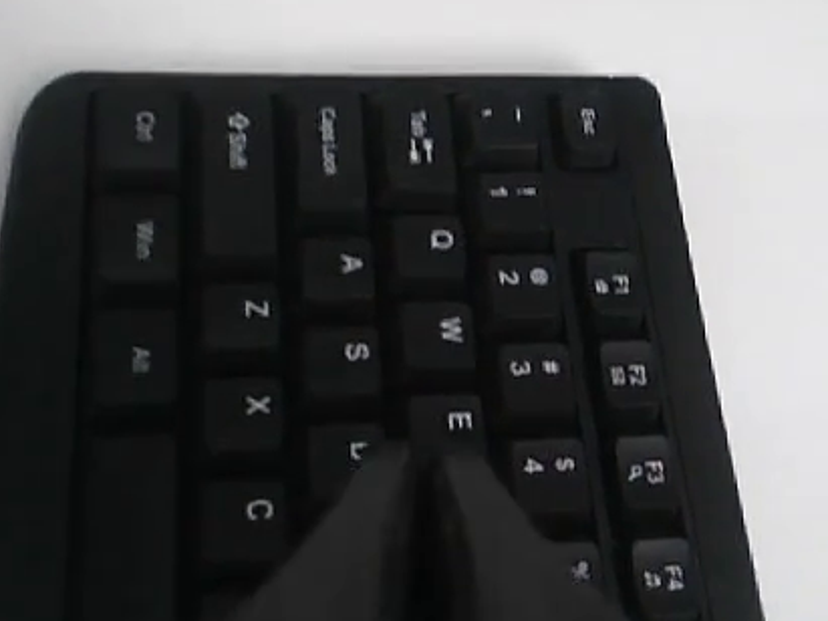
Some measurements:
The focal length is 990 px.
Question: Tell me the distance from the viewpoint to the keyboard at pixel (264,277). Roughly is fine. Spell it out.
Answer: one hundred ninety-six millimetres

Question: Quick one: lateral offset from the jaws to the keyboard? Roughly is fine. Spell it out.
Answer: twenty-nine millimetres to the left

